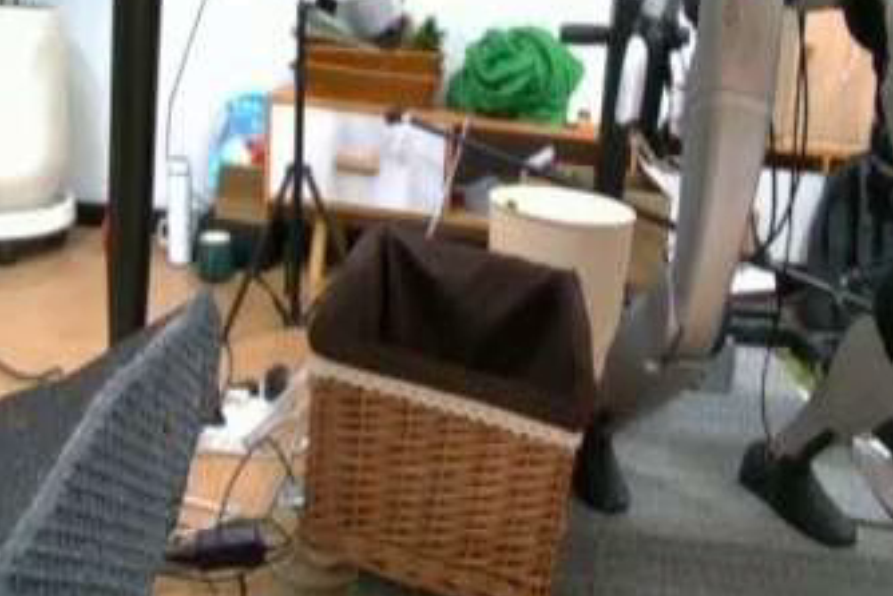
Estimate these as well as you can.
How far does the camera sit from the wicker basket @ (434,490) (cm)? 96.1cm.
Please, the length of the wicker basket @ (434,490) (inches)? 11.5in.
